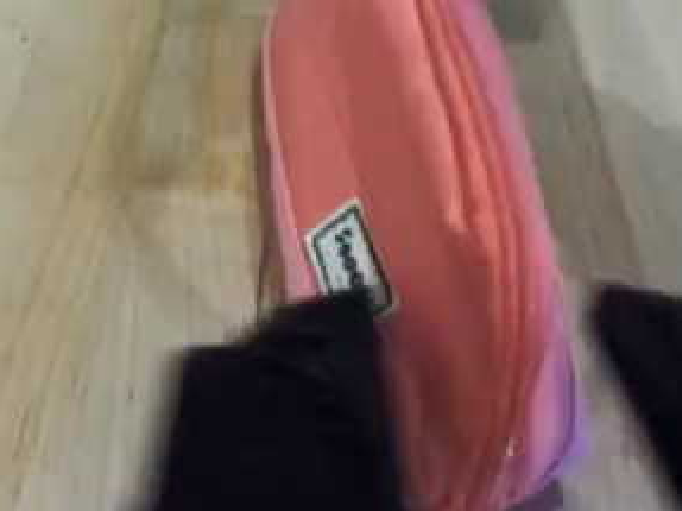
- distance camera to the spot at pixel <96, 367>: 0.243 m
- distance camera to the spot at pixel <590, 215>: 0.328 m
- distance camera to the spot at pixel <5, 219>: 0.268 m
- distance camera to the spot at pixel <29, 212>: 0.272 m
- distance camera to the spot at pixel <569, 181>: 0.337 m
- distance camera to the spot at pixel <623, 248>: 0.321 m
